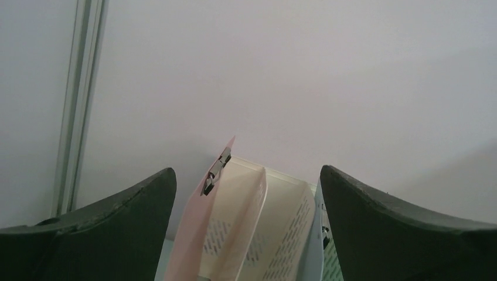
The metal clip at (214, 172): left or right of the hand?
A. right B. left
B
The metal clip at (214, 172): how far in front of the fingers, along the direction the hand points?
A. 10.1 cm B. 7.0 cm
B
